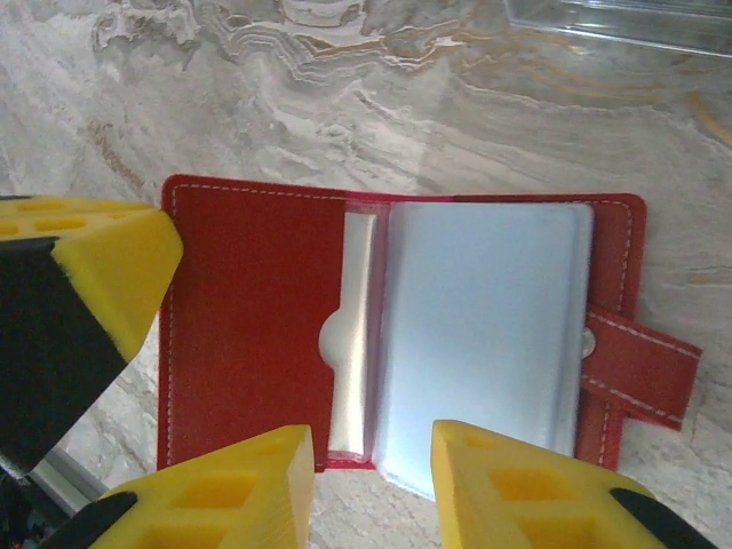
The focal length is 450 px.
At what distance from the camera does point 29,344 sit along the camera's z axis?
76mm

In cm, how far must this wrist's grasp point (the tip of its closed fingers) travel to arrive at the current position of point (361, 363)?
5.8

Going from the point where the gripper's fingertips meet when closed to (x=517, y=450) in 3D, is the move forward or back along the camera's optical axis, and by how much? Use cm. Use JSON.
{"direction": "back", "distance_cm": 1.7}

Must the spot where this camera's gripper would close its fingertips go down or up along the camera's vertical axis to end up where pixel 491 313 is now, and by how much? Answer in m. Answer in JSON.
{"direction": "up", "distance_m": 0.024}

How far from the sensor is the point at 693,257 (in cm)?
12.1

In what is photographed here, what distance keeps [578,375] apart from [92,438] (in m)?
0.298

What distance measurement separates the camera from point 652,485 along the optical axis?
0.127 meters

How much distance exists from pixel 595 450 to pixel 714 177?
0.266ft

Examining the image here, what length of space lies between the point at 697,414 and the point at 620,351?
29mm

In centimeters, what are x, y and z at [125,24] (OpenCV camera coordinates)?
(-14.2, -14.7, 25.8)

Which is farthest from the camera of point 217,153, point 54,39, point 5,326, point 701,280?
point 54,39

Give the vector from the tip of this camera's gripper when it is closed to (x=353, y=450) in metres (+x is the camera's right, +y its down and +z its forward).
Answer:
(-0.006, 0.025, 0.061)

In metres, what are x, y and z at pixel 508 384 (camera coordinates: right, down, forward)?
(0.041, 0.032, 0.129)

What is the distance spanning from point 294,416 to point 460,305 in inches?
2.56

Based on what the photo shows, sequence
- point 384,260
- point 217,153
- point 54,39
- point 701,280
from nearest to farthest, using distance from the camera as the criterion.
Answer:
point 701,280 → point 384,260 → point 217,153 → point 54,39

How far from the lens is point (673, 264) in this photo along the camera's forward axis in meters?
0.124

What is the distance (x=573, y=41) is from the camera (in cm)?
13.6

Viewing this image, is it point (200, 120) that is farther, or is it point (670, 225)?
point (200, 120)

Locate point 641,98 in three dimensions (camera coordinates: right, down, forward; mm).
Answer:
(78, -51, 127)

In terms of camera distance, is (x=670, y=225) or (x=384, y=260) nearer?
(x=670, y=225)

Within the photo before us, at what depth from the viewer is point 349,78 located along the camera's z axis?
7.02 inches

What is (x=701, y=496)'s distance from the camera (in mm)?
121

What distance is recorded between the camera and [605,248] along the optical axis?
0.405ft

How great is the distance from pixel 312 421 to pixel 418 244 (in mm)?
68

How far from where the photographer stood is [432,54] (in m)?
0.160

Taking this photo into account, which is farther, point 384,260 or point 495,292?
point 384,260

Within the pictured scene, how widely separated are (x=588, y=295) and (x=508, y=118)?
63 millimetres
